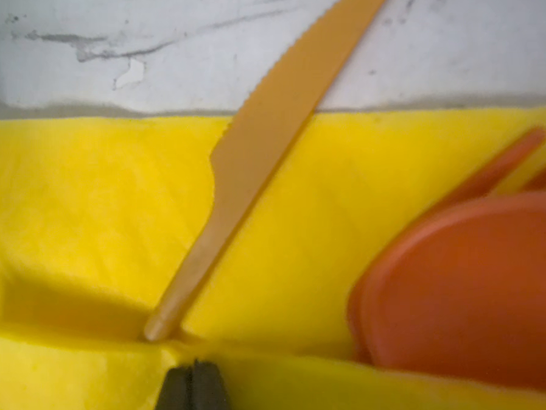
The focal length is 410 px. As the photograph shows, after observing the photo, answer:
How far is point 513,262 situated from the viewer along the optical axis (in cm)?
7.8

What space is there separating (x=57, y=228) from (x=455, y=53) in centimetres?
10.3

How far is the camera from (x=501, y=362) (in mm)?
80

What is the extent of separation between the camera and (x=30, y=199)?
110mm

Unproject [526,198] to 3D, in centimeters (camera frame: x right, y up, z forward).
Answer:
(4.0, 0.2, 7.7)

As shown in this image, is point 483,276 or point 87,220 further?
point 87,220

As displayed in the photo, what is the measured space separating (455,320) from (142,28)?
93mm

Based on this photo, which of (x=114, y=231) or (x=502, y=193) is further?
(x=114, y=231)

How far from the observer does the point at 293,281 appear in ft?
0.305

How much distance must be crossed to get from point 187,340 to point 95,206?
0.040 meters

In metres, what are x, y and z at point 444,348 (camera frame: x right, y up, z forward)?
(0.028, -0.022, 0.082)

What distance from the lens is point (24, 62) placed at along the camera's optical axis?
114mm

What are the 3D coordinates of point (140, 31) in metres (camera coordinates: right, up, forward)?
(-0.036, 0.044, 0.102)

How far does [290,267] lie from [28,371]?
0.069 meters

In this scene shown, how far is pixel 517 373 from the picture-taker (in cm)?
8.0

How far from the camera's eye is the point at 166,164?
9.9 cm

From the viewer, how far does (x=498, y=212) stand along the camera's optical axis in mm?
78

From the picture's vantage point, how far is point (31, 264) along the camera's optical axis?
0.363ft

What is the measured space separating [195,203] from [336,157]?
34 millimetres

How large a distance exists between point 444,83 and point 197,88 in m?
0.053
